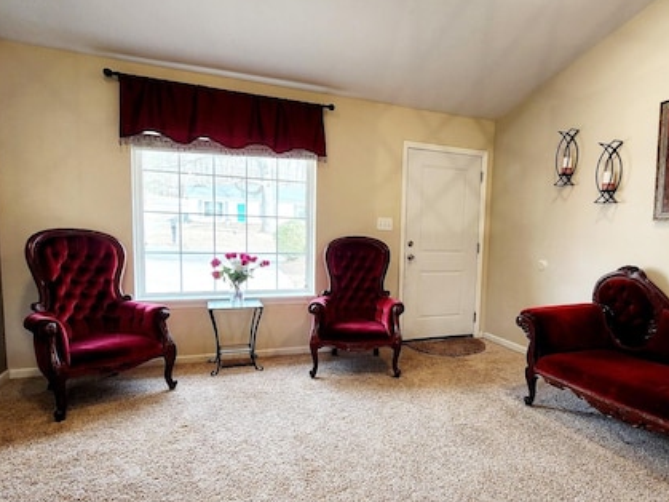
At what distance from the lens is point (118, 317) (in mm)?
3330

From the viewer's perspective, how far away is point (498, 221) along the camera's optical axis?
4.32m

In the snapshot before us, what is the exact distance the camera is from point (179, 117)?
11.8ft

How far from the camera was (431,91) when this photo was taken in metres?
3.93

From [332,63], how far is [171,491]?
3.11 meters

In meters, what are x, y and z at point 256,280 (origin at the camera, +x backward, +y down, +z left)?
(-4.00, 0.28, 0.68)

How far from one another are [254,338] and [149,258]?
1069 millimetres

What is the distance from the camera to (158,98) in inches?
140

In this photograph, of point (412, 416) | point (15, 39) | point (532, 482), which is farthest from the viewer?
point (15, 39)

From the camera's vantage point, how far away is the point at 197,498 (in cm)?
186

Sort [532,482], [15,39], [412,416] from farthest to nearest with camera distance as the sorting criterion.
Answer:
[15,39], [412,416], [532,482]

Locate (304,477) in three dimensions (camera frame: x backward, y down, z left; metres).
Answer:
(-1.97, 1.06, 0.13)

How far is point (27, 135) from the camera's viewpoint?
344 cm

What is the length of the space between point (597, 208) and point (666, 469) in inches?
76.9

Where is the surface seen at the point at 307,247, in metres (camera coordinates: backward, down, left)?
(-4.06, -0.02, 0.22)

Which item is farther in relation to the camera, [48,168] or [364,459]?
[48,168]

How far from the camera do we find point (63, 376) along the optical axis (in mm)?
2692

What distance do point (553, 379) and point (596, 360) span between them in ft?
0.93

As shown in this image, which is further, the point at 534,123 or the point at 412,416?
the point at 534,123

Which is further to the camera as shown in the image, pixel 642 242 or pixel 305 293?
pixel 305 293

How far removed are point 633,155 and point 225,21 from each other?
302 centimetres

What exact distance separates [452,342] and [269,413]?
2292 millimetres

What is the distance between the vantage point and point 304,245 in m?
4.07
